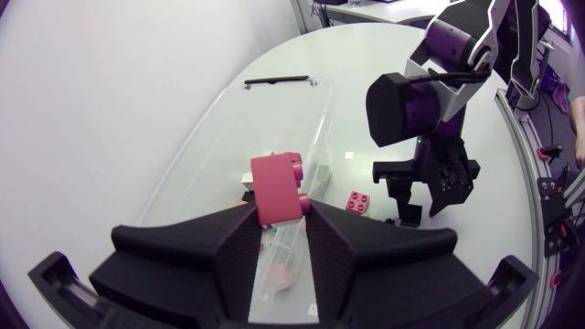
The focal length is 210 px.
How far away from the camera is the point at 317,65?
0.63 meters

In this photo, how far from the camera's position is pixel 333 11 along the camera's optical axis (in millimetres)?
1105

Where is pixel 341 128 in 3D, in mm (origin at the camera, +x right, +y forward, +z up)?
(124, 434, 45)

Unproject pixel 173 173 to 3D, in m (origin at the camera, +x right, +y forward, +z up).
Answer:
(-0.149, 0.250, -0.032)

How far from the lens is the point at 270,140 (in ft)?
1.33

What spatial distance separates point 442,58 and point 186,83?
0.64 m

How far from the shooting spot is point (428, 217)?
262mm

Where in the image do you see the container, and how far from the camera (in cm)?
[311, 87], 27.7 cm

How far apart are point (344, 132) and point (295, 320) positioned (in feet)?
1.20

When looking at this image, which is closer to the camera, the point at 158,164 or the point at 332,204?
the point at 332,204

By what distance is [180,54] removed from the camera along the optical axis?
1.741 feet

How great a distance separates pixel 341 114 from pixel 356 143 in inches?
3.66

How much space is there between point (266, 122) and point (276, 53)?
1.771 ft

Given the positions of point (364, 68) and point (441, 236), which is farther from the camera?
point (364, 68)

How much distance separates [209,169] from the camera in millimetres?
306

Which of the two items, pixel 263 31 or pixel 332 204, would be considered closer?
pixel 332 204

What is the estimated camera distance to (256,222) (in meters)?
0.09

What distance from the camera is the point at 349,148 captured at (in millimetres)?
395
